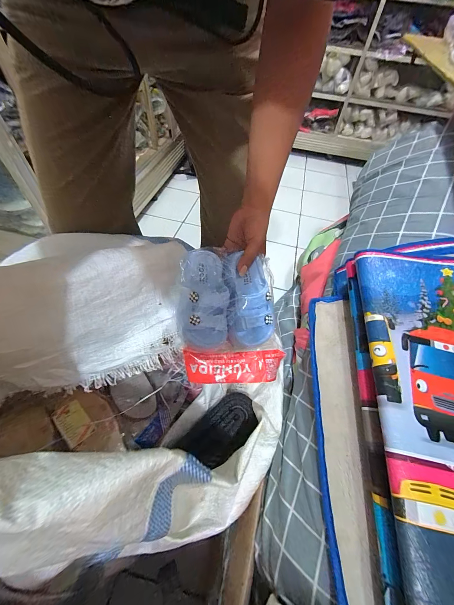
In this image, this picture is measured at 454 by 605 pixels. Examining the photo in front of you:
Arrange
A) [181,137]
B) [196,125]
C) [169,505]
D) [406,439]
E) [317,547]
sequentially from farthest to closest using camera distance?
[181,137], [196,125], [169,505], [317,547], [406,439]

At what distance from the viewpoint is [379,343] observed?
27.3 centimetres

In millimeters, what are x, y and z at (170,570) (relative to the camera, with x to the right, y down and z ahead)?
(-120, 567, 504)

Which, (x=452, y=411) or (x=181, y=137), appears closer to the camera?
(x=452, y=411)

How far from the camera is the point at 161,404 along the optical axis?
1.941ft

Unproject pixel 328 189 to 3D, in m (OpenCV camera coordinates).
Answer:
(0.737, -0.823, 1.727)

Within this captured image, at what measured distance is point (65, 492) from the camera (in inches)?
8.42

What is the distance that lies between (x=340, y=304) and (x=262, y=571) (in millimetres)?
367

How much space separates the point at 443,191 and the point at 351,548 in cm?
50.7

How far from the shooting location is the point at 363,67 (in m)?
1.450

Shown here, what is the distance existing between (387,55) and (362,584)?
220.0 cm

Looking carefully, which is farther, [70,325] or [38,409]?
[38,409]

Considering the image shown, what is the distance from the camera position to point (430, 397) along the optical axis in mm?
247

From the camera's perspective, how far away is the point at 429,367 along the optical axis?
263 mm

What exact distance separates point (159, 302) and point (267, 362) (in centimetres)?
23.3

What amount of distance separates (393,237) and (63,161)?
59.0 centimetres

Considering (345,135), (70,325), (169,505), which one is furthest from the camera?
(345,135)

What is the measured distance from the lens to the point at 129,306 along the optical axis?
431mm

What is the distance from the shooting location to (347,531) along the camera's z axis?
250mm

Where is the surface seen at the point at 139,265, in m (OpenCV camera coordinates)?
(-0.151, -0.064, 0.413)

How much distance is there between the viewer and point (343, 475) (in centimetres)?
27.5

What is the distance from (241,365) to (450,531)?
26.0 cm
